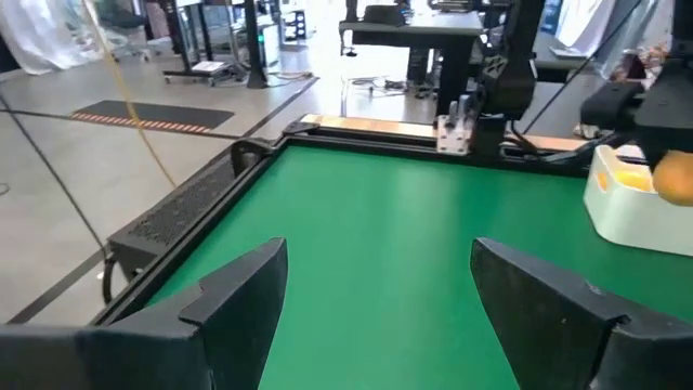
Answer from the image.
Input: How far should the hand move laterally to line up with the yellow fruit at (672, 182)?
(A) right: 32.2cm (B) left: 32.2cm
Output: A
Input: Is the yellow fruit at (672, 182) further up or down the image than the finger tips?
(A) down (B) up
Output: B
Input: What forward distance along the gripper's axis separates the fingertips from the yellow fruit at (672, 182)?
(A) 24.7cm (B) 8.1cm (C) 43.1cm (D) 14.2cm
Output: A
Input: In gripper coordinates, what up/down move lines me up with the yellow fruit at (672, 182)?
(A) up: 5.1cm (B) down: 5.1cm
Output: B
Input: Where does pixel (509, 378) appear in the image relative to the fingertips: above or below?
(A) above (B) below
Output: B
